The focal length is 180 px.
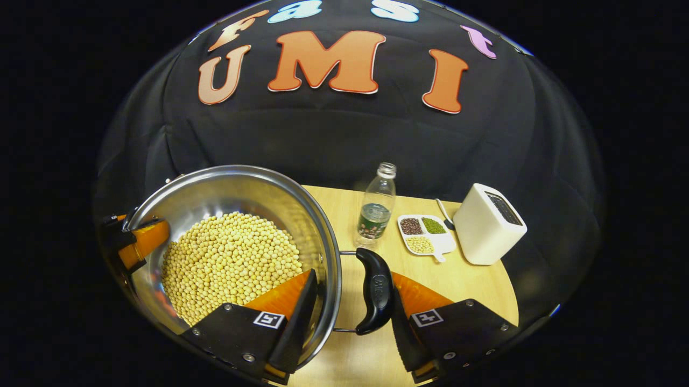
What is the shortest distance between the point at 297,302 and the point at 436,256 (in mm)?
370

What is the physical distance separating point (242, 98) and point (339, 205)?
0.533 meters

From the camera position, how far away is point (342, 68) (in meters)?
0.372

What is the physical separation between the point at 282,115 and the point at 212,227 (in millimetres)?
453

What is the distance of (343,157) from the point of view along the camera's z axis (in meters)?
0.592

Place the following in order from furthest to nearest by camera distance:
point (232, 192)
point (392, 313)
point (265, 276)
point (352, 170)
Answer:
point (352, 170) → point (232, 192) → point (265, 276) → point (392, 313)

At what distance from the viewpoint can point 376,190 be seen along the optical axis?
0.287 metres

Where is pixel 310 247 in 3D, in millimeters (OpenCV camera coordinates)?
(-35, 58, 167)

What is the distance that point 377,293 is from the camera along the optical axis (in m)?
0.100

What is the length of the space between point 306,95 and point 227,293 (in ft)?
1.871

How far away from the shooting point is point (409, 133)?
20.72 inches

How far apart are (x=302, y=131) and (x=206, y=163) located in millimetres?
478

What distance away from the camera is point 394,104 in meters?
0.462

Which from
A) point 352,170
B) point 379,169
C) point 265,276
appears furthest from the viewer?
point 352,170

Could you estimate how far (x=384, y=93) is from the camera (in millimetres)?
438

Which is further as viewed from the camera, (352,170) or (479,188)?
(352,170)

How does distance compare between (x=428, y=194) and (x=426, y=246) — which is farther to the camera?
(x=428, y=194)

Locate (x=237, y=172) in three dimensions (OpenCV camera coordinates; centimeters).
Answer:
(-13.7, -3.7, 18.6)

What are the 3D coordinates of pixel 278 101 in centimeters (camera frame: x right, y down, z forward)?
(-21.4, -35.0, 43.9)

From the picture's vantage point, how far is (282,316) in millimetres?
63

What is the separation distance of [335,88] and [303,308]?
22.25 inches

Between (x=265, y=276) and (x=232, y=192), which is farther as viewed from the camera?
(x=232, y=192)

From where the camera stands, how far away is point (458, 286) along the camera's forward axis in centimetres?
28.1
